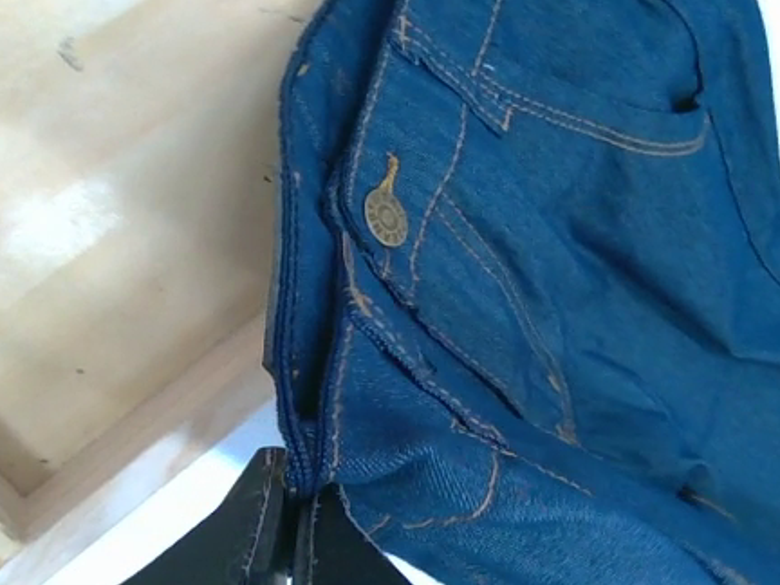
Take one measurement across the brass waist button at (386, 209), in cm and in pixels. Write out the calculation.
Physical size ≈ 3.0 cm
Opposite edges: (386, 161), (386, 246)
Apparent size = 246 - 161 = 85 px
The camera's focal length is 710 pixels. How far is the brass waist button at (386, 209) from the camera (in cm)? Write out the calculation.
Distance from the camera = focal length · physical size / apparent size = 710 · 3.0 / 85 = 25.1 cm
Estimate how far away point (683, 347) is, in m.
0.35
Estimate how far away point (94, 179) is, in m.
0.27
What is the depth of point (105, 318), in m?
0.28
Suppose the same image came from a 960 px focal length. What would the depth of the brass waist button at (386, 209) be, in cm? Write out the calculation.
Distance from the camera = focal length · physical size / apparent size = 960 · 3.0 / 85 = 33.9 cm
